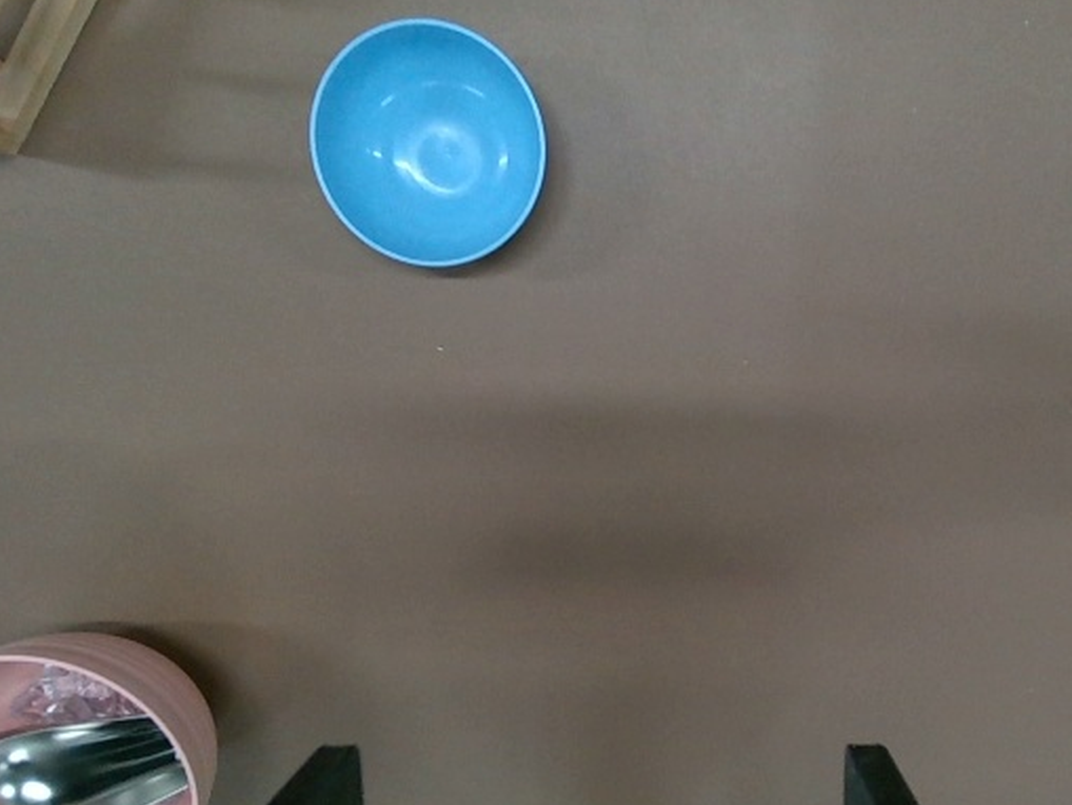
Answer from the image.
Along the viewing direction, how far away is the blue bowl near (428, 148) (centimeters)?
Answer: About 50.1 cm
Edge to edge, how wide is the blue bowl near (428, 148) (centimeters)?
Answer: About 13.3 cm
